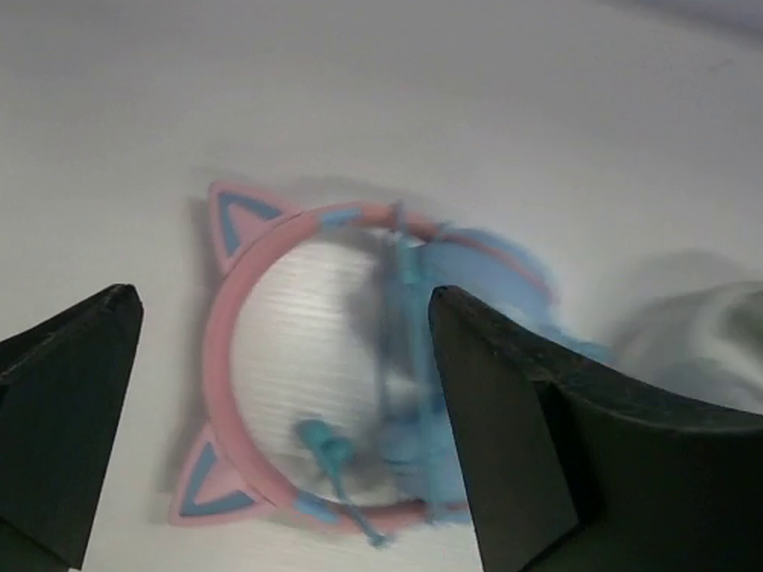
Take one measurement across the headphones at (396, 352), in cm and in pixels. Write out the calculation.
Real size ≈ 18.2 cm
Endpoints: (373, 546), (414, 214)
Size in the image = √((414 - 373)² + (546 - 214)²) = 335 px
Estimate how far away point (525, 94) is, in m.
0.397
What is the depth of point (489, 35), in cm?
40.2
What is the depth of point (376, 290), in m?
0.345
